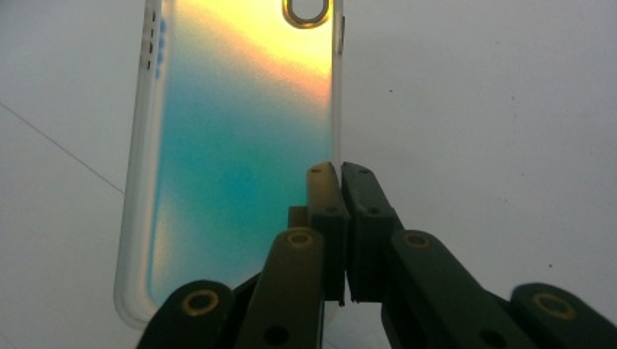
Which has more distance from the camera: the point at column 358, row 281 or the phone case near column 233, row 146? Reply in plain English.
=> The more distant is the phone case near column 233, row 146.
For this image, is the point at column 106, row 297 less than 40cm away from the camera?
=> yes
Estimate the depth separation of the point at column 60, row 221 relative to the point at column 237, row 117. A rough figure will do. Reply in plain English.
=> Depth difference is 8cm.
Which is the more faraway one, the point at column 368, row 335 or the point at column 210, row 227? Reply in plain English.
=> I'd go with the point at column 368, row 335.
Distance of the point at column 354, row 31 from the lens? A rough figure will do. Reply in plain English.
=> It's about 22cm away.
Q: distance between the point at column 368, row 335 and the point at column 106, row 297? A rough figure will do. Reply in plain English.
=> 14cm or so.
